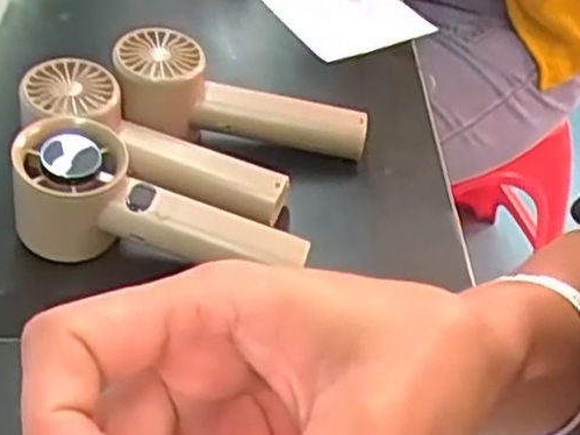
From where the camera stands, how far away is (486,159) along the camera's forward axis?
890mm

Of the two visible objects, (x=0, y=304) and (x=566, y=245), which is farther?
(x=0, y=304)

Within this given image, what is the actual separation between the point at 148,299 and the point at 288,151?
1.089 feet

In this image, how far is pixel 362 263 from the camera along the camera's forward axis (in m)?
0.54

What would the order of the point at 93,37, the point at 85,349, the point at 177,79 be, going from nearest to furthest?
the point at 85,349 → the point at 177,79 → the point at 93,37

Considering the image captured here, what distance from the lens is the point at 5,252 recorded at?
0.45m

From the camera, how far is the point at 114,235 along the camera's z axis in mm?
433

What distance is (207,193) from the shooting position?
455 mm

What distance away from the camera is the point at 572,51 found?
33.45 inches

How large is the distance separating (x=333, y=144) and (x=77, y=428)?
36.0 centimetres

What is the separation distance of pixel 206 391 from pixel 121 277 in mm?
267

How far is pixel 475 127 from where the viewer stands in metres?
0.83

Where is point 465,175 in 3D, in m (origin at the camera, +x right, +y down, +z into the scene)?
(0.189, -0.046, 0.884)

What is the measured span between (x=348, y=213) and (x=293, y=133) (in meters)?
0.06

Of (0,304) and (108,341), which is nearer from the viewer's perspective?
(108,341)

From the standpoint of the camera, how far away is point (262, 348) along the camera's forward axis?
0.596ft

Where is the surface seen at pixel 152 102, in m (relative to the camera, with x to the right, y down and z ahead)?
(-0.080, -0.067, 0.474)

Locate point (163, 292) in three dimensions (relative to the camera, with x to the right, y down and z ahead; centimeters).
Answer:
(-2.8, 1.7, 18.2)

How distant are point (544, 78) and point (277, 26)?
0.37m

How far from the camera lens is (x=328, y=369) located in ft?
0.60

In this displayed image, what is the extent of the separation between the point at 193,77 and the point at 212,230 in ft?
0.34

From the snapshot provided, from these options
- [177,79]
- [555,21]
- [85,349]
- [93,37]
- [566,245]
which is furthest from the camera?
[555,21]

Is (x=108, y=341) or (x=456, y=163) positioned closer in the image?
(x=108, y=341)
